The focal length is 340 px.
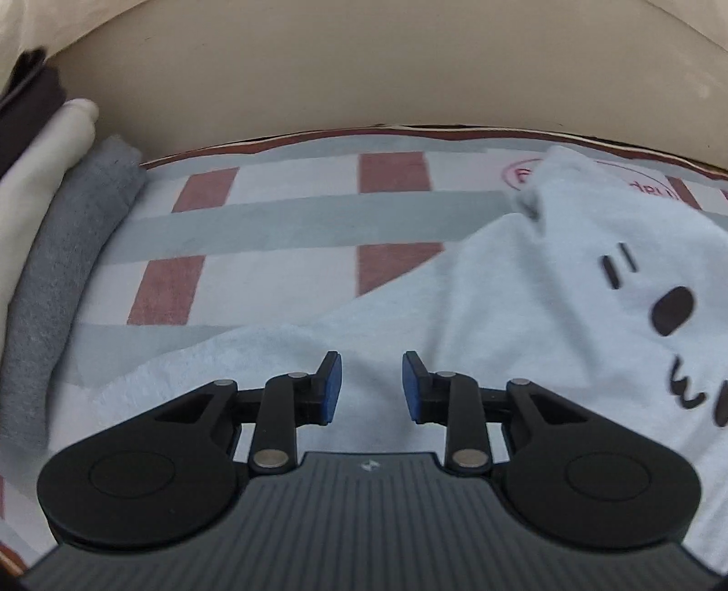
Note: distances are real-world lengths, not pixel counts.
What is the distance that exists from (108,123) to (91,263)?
201 millimetres

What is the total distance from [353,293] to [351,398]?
0.08m

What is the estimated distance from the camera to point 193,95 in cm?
29.5

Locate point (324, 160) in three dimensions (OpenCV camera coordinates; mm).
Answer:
(-46, -147, 337)

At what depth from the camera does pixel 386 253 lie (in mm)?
263

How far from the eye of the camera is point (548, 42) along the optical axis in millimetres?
247

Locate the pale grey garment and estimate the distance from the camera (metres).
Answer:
(523,296), 0.230 metres

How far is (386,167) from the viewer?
0.33 metres

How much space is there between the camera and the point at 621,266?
0.24 metres

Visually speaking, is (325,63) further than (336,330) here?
Yes

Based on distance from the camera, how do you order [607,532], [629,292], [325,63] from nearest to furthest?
[607,532] < [629,292] < [325,63]

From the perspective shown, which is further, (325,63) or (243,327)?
(325,63)

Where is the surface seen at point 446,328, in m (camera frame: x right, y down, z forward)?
(0.052, 0.019, 0.221)

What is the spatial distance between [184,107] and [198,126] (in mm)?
31

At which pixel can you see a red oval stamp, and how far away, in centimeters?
(518,175), 31.0 centimeters

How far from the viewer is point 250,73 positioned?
0.936 feet

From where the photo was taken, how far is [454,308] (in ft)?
0.75

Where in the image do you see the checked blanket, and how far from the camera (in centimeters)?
[391, 227], 27.9 centimeters

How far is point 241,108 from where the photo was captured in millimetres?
320

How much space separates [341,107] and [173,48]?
20.8 cm
